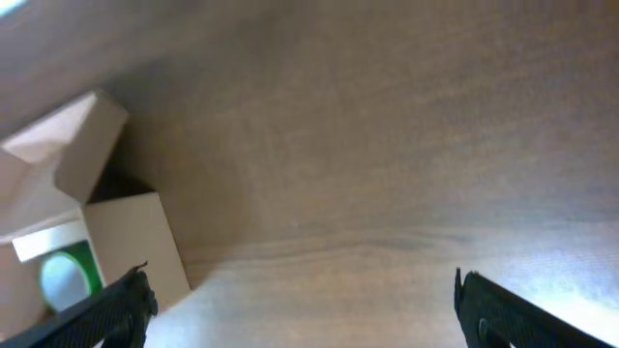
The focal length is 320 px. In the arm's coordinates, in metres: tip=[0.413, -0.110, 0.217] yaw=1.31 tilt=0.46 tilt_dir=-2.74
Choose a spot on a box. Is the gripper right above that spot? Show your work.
Box: at (136, 243)
Spot straight below the gripper: (374, 192)
Gap right in the picture ~ -0.243 m
Gap up in the picture ~ -0.058 m
Picture right, in the arm's axes = (cos(yaw), sin(yaw)) = (cos(1.31), sin(1.31)) = (0.258, 0.966)
Picture up, in the arm's axes = (-sin(yaw), cos(yaw)) = (-0.966, 0.258)
Move = gap right * picture right + gap up * picture up = -0.243 * (0.258, 0.966) + (-0.058) * (-0.966, 0.258) = (-0.007, -0.250) m
Goal = tip + move = (0.413, -0.110) + (-0.007, -0.250) = (0.406, -0.360) m
Distance to move = sqrt((-0.007)**2 + (-0.250)**2) = 0.250 m
Lined up (within 0.02 m)? 0.250 >= 0.02, so no
